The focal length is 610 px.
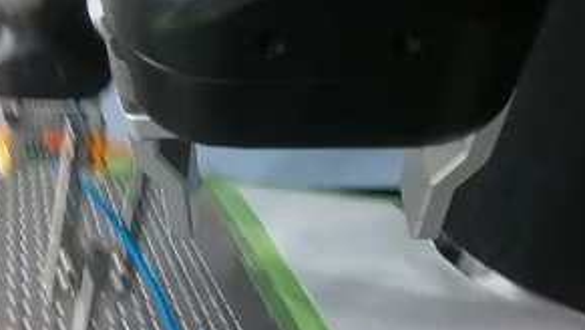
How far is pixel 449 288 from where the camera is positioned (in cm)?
64.8

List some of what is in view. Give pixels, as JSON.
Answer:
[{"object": "blue cable", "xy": [149, 284]}]

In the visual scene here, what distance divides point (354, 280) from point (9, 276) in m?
0.301

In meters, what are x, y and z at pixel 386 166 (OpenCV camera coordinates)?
(0.137, 0.002, 0.900)

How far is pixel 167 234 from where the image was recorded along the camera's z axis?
53.8cm

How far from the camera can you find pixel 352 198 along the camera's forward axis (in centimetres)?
81.1

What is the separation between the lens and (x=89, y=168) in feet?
1.230

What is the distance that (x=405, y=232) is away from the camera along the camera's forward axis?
2.490 feet

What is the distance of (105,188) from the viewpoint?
23.49 inches

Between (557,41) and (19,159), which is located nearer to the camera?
(19,159)

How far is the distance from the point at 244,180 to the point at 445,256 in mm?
265

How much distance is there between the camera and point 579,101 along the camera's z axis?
65.4 centimetres

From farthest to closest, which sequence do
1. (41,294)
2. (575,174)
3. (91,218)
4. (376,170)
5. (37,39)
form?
(376,170)
(575,174)
(91,218)
(41,294)
(37,39)

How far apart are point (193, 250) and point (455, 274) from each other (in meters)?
0.332

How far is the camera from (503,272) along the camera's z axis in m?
0.722

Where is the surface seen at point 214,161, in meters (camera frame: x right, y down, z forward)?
(-0.101, -0.004, 0.784)

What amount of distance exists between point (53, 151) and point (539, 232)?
0.537m

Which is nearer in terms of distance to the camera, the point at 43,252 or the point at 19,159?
the point at 19,159
